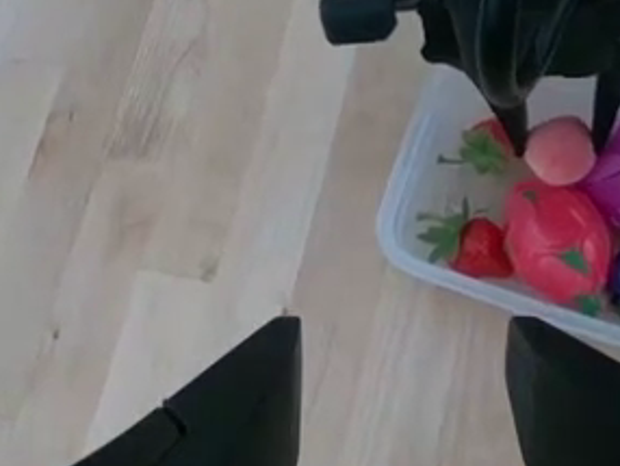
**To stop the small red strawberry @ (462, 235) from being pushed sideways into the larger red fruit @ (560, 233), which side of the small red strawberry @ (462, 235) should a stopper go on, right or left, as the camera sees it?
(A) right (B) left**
A

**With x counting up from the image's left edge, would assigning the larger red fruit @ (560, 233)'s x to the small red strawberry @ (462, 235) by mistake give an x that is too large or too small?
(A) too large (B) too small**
A

